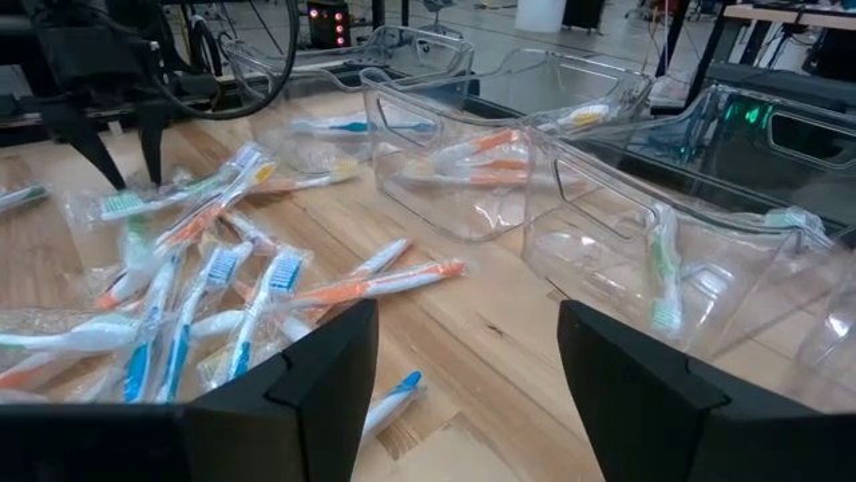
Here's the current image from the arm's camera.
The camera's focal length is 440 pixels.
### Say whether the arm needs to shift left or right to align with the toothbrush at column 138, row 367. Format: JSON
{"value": "left"}

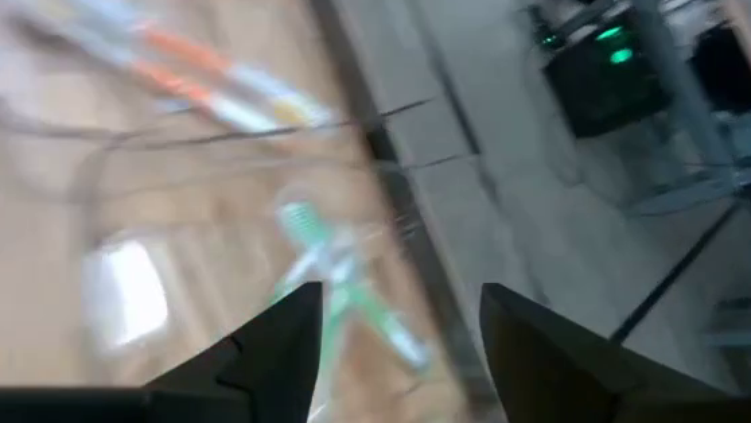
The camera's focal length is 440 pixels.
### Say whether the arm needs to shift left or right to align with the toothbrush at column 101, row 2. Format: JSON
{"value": "left"}

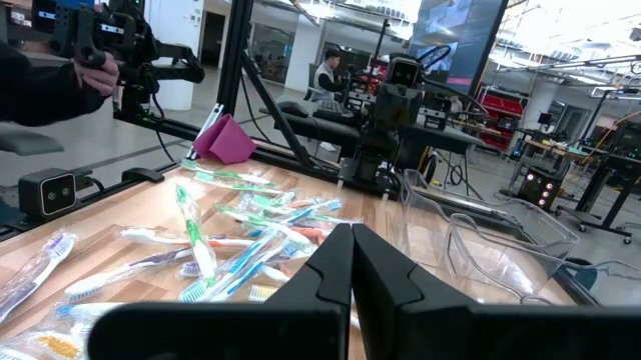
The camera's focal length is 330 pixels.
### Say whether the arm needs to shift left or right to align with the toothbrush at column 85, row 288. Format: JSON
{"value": "left"}

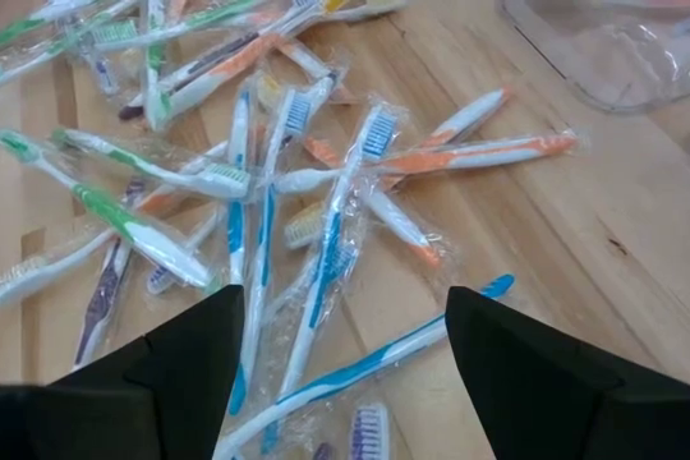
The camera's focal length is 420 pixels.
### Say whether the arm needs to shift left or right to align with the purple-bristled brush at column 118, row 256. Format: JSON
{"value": "left"}

